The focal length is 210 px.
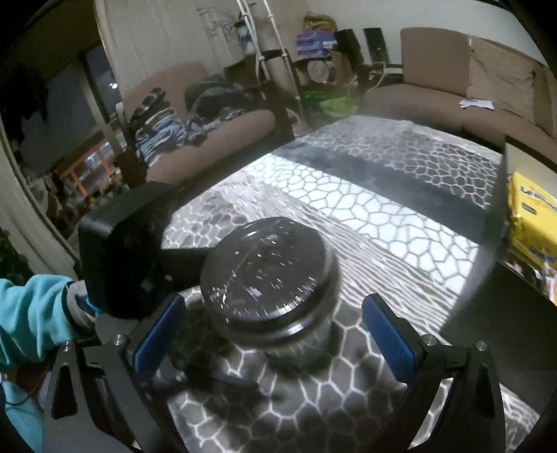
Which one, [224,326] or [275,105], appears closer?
[224,326]

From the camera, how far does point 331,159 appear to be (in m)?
0.472

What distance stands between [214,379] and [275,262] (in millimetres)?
166

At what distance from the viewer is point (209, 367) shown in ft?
0.658

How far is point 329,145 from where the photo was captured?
0.540 metres

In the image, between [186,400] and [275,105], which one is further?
[275,105]

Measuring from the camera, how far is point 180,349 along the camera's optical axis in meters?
0.225

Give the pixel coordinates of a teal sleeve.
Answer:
(31,324)

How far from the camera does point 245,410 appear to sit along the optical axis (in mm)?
156

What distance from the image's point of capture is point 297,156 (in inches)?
20.94

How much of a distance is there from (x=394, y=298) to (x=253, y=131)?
3.016 feet

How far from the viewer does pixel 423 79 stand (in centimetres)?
95.9

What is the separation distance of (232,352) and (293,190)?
1.014 ft

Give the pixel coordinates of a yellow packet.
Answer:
[529, 223]

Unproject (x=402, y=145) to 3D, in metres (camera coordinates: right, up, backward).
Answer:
(0.330, 0.224, -0.447)

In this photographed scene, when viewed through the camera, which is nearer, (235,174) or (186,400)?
(186,400)

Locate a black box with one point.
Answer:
(487, 296)

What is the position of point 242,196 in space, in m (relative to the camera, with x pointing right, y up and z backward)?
(-0.069, 0.078, -0.454)

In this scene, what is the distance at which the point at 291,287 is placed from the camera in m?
0.119

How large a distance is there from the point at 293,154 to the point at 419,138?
37.0 centimetres
